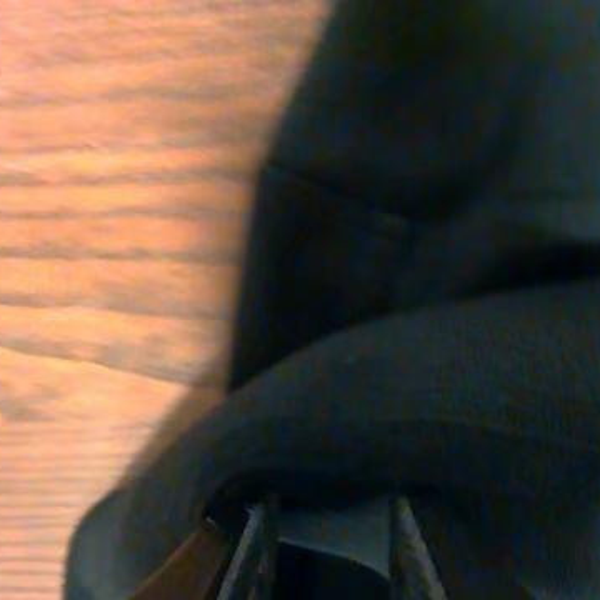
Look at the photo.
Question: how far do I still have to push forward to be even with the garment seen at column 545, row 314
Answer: Along where the gripper points, the separation between its tips and the garment seen at column 545, row 314 is 1.6 inches.

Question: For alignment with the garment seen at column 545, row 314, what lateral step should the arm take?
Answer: The side offset from the fingertips to the garment seen at column 545, row 314 works out to 2.0 inches right.

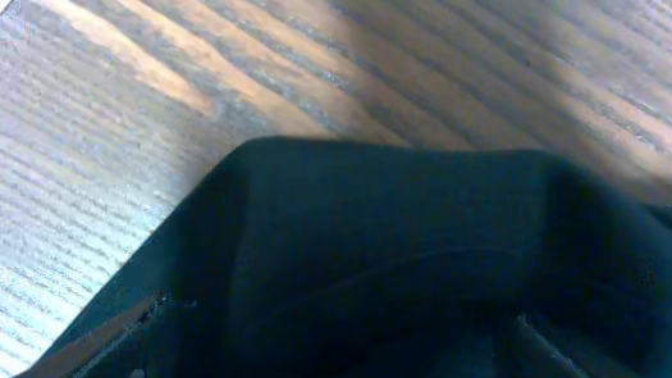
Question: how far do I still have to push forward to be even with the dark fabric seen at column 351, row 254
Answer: Along where the gripper points, the separation between its tips and the dark fabric seen at column 351, row 254 is 0.9 inches.

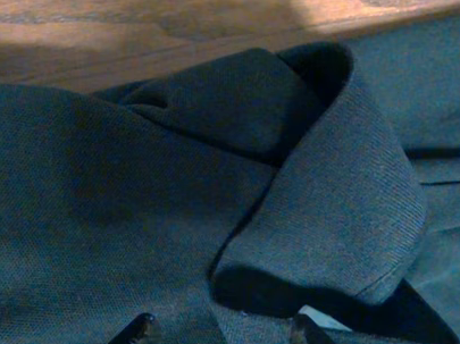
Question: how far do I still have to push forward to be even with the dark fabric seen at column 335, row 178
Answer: Along where the gripper points, the separation between its tips and the dark fabric seen at column 335, row 178 is 1.6 inches.

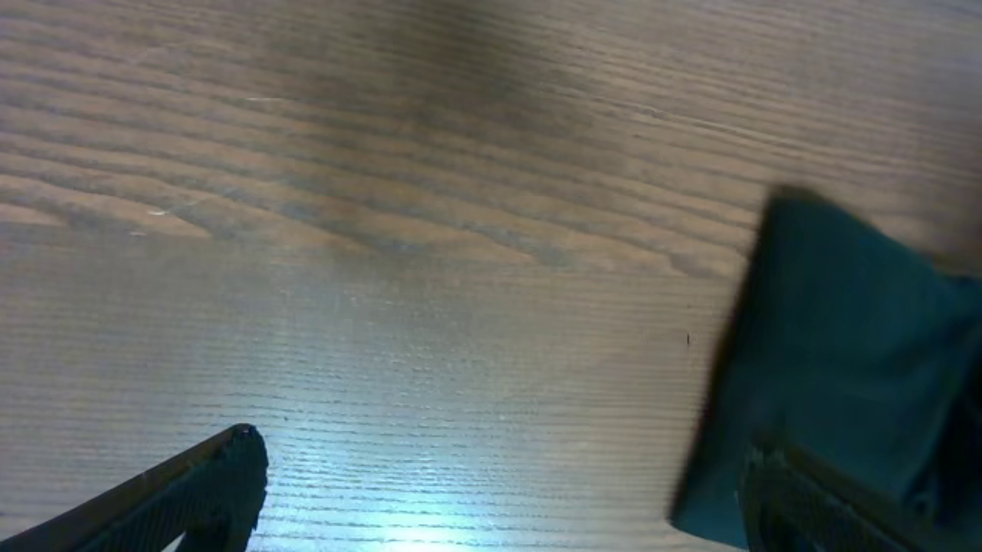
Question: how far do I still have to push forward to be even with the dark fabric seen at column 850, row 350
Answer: Along where the gripper points, the separation between its tips and the dark fabric seen at column 850, row 350 is 7.3 inches.

